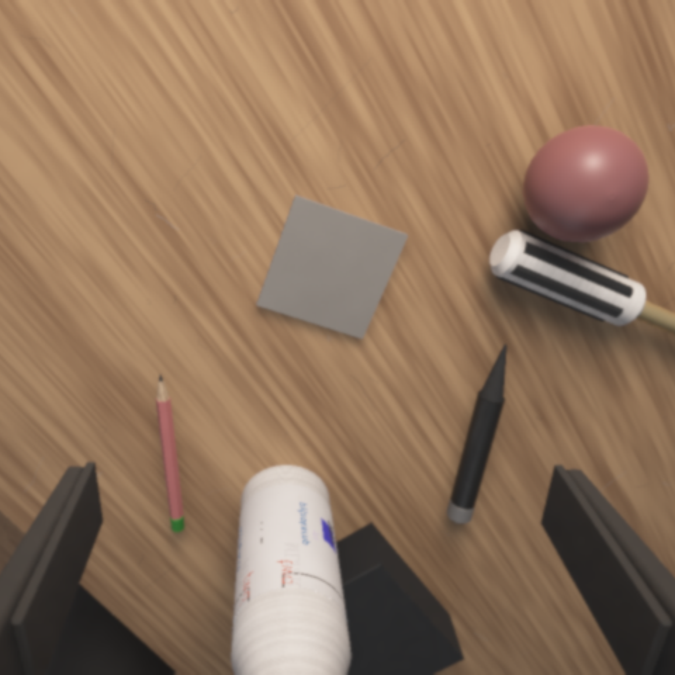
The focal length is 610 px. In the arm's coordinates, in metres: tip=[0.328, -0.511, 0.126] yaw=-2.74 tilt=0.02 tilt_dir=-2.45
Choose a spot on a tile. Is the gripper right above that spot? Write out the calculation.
Tile: pixel (331, 267)
Spot straight below the gripper: (295, 269)
Error right in the image ≈ 0.015 m
Error up in the image ≈ 0.000 m
Image right, in the arm's axes = (cos(yaw), sin(yaw)) = (cos(-2.74), sin(-2.74)) = (-0.920, -0.391)
Image up, in the arm's axes = (-sin(yaw), cos(yaw)) = (0.391, -0.920)
Move = error right × image right + error up × image up = 0.015 × (-0.920, -0.391) + 0.000 × (0.391, -0.920) = (-0.014, -0.006) m
New position = tip + move = (0.328, -0.511) + (-0.014, -0.006) = (0.314, -0.517) m
Distance to move = √((-0.014)² + (-0.006)²) = 0.015 m
Lined up (within 0.02 m)? 0.015 < 0.02, so yes
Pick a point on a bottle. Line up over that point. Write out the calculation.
Bottle: pixel (288, 580)
Spot straight below the gripper: (295, 269)
Error right in the image ≈ -0.003 m
Error up in the image ≈ -0.105 m
Image right, in the arm's axes = (cos(yaw), sin(yaw)) = (cos(-2.74), sin(-2.74)) = (-0.920, -0.391)
Image up, in the arm's axes = (-sin(yaw), cos(yaw)) = (0.391, -0.920)
Move = error right × image right + error up × image up = -0.003 × (-0.920, -0.391) + (-0.105) × (0.391, -0.920) = (-0.038, 0.098) m
New position = tip + move = (0.328, -0.511) + (-0.038, 0.098) = (0.290, -0.413) m
Distance to move = √((-0.038)² + 0.098²) = 0.105 m
Lined up before the move (within 0.02 m)? 0.105 ≥ 0.02, so no
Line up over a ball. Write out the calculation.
Ball: pixel (585, 183)
Spot straight below the gripper: (295, 269)
Error right in the image ≈ 0.100 m
Error up in the image ≈ 0.043 m
Image right, in the arm's axes = (cos(yaw), sin(yaw)) = (cos(-2.74), sin(-2.74)) = (-0.920, -0.391)
Image up, in the arm's axes = (-sin(yaw), cos(yaw)) = (0.391, -0.920)
Move = error right × image right + error up × image up = 0.100 × (-0.920, -0.391) + 0.043 × (0.391, -0.920) = (-0.075, -0.079) m
New position = tip + move = (0.328, -0.511) + (-0.075, -0.079) = (0.253, -0.590) m
Distance to move = √((-0.075)² + (-0.079)²) = 0.109 m
Lined up before the move (within 0.02 m)? 0.109 ≥ 0.02, so no
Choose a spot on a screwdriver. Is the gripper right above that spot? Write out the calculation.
Screwdriver: pixel (585, 286)
Spot straight below the gripper: (295, 269)
Error right in the image ≈ 0.119 m
Error up in the image ≈ -0.002 m
Image right, in the arm's axes = (cos(yaw), sin(yaw)) = (cos(-2.74), sin(-2.74)) = (-0.920, -0.391)
Image up, in the arm's axes = (-sin(yaw), cos(yaw)) = (0.391, -0.920)
Move = error right × image right + error up × image up = 0.119 × (-0.920, -0.391) + (-0.002) × (0.391, -0.920) = (-0.110, -0.045) m
New position = tip + move = (0.328, -0.511) + (-0.110, -0.045) = (0.218, -0.556) m
Distance to move = √((-0.110)² + (-0.045)²) = 0.119 m
Lined up (within 0.02 m)? 0.119 ≥ 0.02, so no
